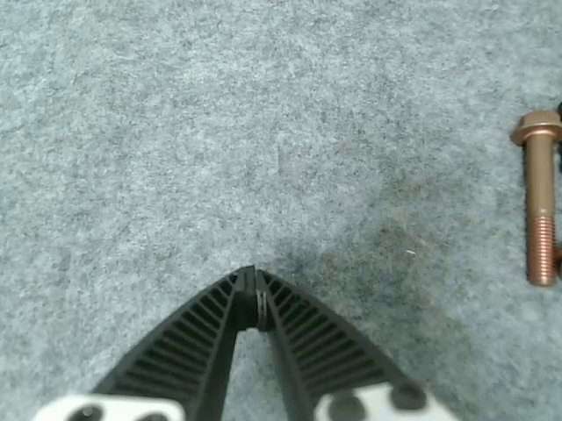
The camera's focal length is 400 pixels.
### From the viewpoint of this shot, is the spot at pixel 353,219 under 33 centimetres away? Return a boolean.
true

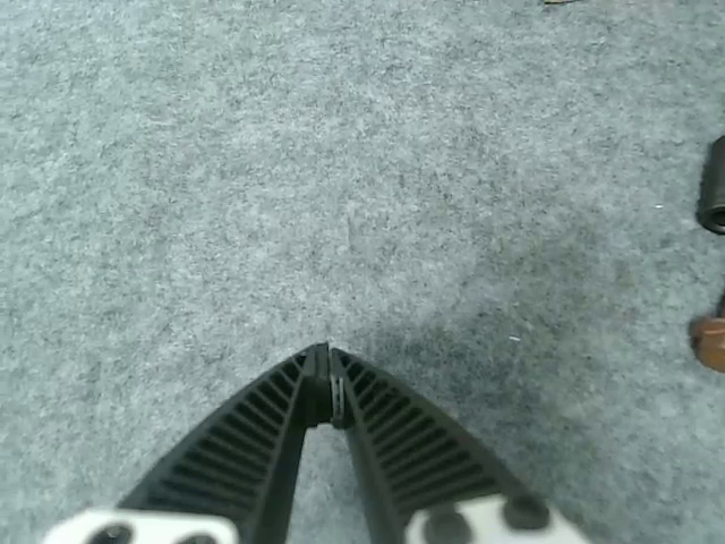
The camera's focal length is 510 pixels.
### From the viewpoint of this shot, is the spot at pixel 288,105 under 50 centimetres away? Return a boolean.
true

